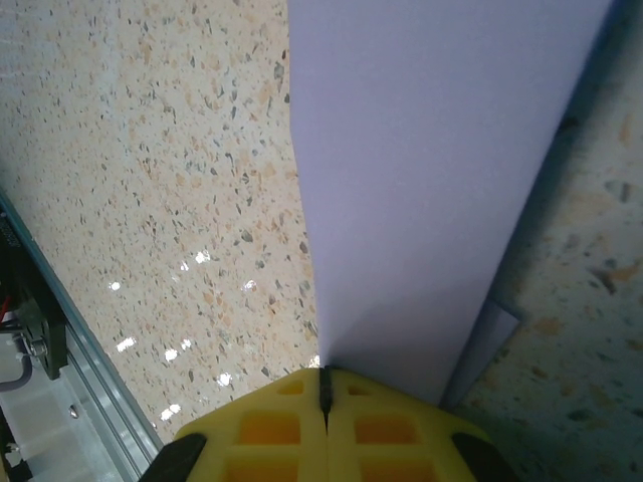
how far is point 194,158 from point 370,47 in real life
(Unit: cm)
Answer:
6.6
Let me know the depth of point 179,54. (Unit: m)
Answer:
0.106
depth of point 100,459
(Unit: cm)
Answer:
27.1
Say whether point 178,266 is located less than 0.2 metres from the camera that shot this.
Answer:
Yes.
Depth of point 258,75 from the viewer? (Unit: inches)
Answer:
3.5
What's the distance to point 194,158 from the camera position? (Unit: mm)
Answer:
113
